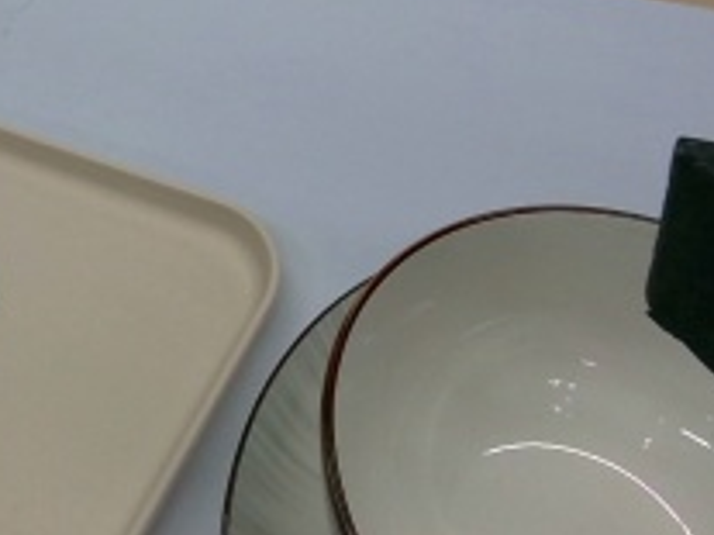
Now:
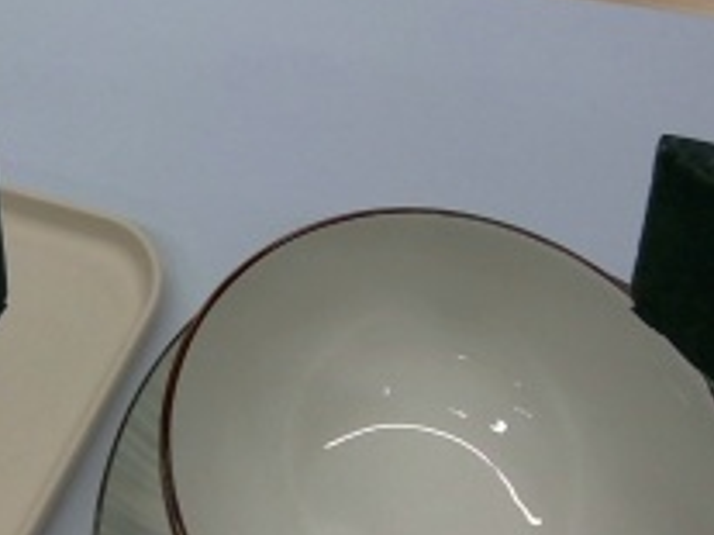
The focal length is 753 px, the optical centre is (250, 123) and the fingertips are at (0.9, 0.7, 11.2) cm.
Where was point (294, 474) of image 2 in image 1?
[438, 494]
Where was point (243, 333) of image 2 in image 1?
[394, 329]
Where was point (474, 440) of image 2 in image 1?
[635, 468]
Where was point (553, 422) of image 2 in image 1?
out of view
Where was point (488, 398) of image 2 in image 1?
[651, 421]
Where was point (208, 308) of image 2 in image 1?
[370, 296]
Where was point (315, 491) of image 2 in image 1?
[461, 514]
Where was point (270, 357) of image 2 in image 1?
[421, 358]
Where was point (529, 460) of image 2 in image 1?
[704, 497]
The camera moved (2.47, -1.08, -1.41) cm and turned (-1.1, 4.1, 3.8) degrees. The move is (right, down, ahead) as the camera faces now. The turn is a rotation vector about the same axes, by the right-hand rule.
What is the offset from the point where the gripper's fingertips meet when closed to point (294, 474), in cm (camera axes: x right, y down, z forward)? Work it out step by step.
Same point in image 1: (438, 494)
Lens distortion: small
Without the rotation = (438, 494) rotated by (1.1, -4.1, -3.8) degrees = (403, 459)
Shift in x = 403 − 294 = 109 px
Pixels from centre = 403 − 250 = 153 px
Depth = (focal length × move right − pixels from centre × move ahead) ÷ shift = (753 × 2.47 − 153 × (-1.41)) ÷ 109 = (1859.91 − (-215.73)) ÷ 109 = 2075.64 ÷ 109 = 19.0 cm
Right of the camera = (x − centre x) × depth ÷ focal length = (294 − 250) × 19.0 ÷ 753 = 1.1 cm
Down from the camera = (y − centre y) × depth ÷ focal length = (474 − 123) × 19.0 ÷ 753 = 8.9 cm
From the fingertips = (right, down, depth) − fingertips = (1.1, 8.9, 19.0) − (0.9, 0.7, 11.2) = (0.2, 8.2, 7.8) cm
Would closing now pinch that exact spot? no
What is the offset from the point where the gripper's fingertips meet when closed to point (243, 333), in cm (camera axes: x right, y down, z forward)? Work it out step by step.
Same point in image 1: (394, 329)
Lens distortion: small
Without the rotation = (394, 329) rotated by (1.1, -4.1, -3.8) degrees = (351, 303)
Shift in x = 351 − 243 = 108 px
Pixels from centre = 351 − 250 = 101 px
Depth = (focal length × move right − pixels from centre × move ahead) ÷ shift = (753 × 2.47 − 101 × (-1.41)) ÷ 108 = (1859.91 − (-142.41)) ÷ 108 = 2002.32 ÷ 108 = 18.5 cm
Right of the camera = (x − centre x) × depth ÷ focal length = (243 − 250) × 18.5 ÷ 753 = -0.2 cm
Down from the camera = (y − centre y) × depth ÷ focal length = (333 − 123) × 18.5 ÷ 753 = 5.2 cm
From the fingertips = (right, down, depth) − fingertips = (-0.2, 5.2, 18.5) − (0.9, 0.7, 11.2) = (-1.1, 4.5, 7.3) cm
Would closing now pinch that exact spot? no
